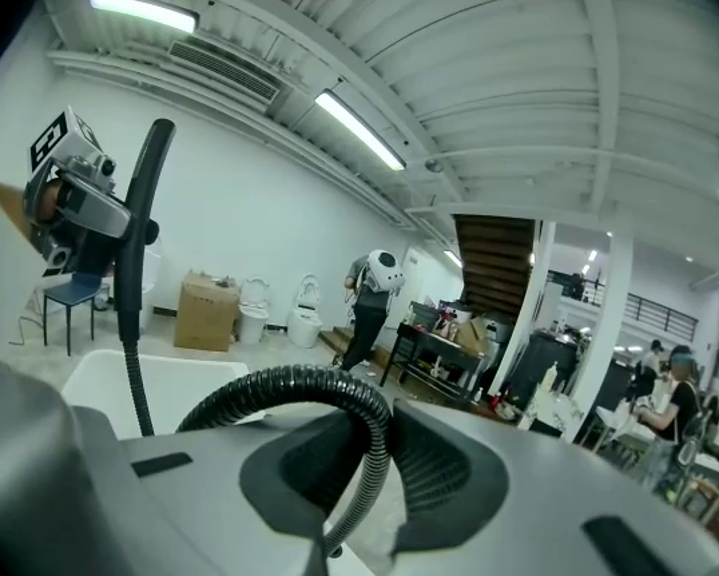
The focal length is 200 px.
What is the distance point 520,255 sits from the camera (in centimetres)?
247.2

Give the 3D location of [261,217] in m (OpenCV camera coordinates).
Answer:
(-1.282, -0.929, 2.477)

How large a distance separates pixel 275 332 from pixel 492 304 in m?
3.934

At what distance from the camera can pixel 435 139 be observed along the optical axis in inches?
71.22

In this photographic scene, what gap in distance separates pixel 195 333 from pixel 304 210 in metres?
2.067

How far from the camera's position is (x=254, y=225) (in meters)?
2.449

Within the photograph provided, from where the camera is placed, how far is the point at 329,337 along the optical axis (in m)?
3.260

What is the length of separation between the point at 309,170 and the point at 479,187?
233.4 cm

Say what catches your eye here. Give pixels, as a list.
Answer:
- hose (373, 448)

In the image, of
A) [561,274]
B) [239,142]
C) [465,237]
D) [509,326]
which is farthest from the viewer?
[561,274]

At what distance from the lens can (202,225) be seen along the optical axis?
206.6 cm

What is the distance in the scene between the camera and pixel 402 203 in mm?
3600

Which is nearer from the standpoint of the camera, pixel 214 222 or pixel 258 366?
pixel 258 366

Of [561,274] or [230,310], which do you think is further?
[561,274]

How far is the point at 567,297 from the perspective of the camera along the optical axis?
14.882 feet

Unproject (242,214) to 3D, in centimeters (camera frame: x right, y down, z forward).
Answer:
(-147.0, -93.2, 232.8)

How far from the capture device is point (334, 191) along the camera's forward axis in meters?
3.023

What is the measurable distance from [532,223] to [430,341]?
2162mm
